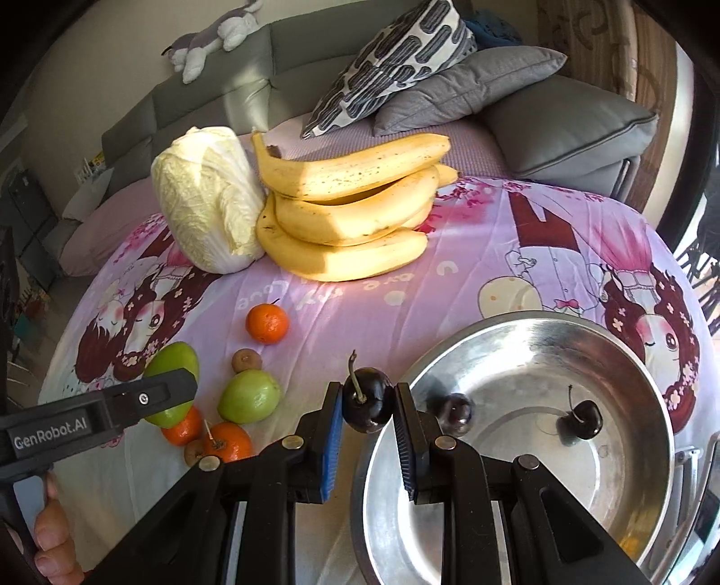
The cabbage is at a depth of 195 millimetres.
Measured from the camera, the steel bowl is 183 millimetres away.
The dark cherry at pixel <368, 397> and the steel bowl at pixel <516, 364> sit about 133 millimetres from each other.
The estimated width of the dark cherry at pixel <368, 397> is 22 millimetres.
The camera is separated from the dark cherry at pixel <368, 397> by 111 millimetres.
